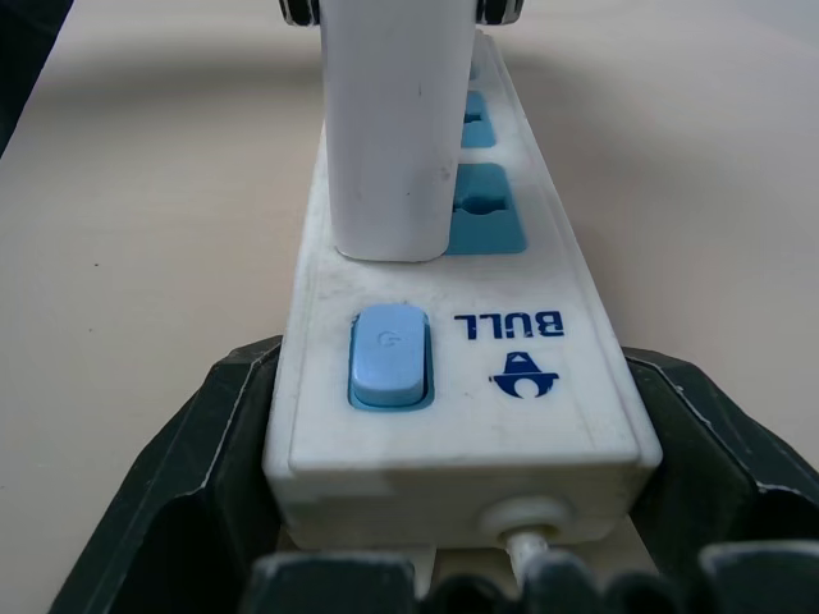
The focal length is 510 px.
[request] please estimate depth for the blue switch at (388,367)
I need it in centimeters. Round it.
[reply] 7
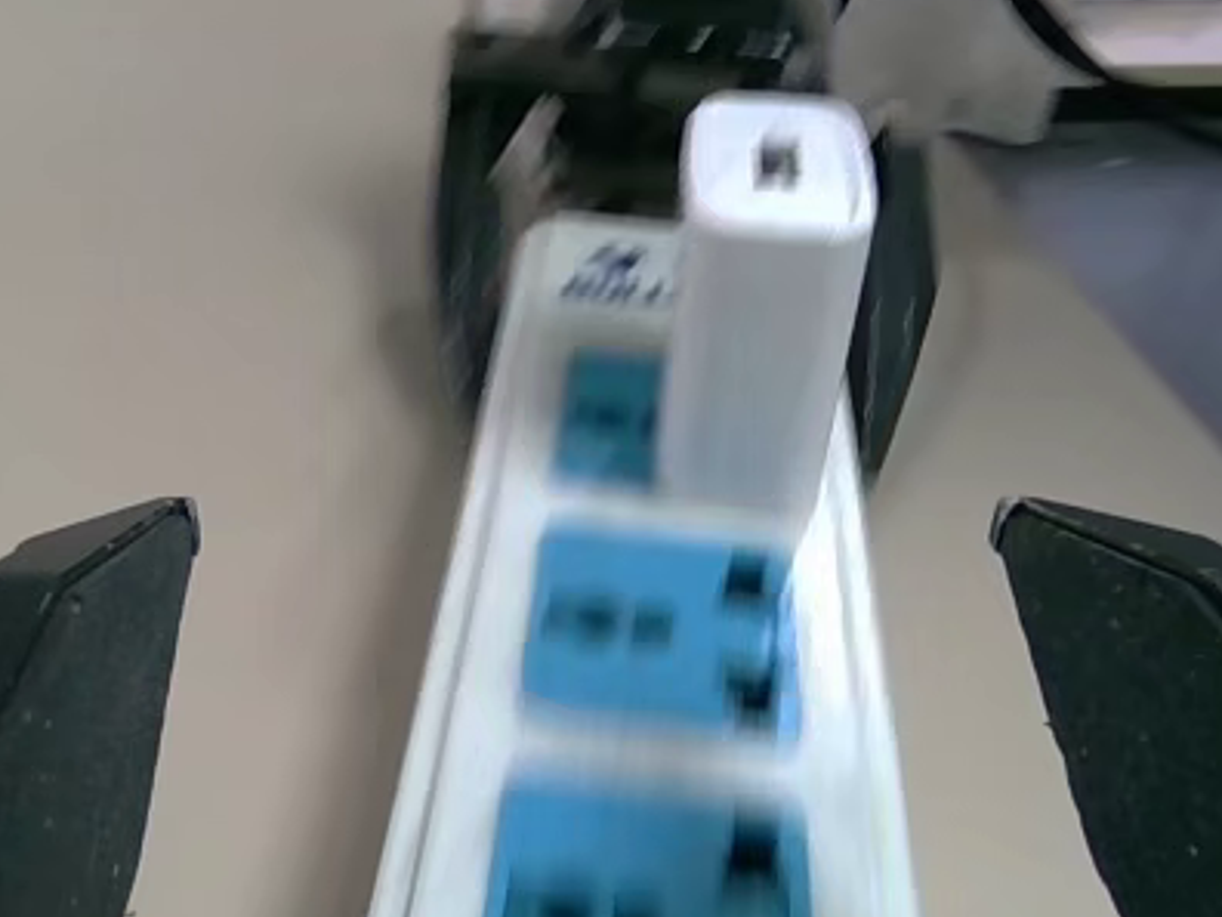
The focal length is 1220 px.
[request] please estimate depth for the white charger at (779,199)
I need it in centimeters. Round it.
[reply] 14
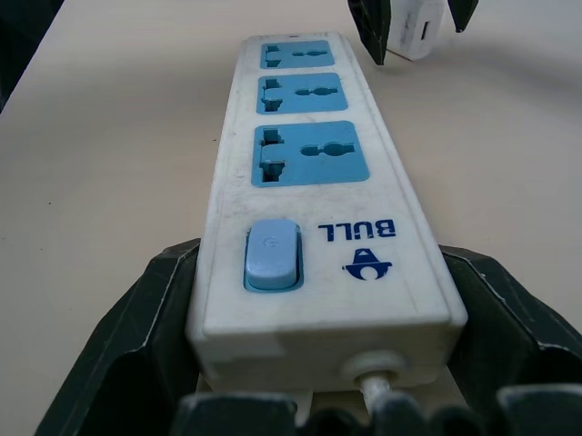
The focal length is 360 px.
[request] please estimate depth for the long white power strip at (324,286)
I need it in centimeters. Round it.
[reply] 7
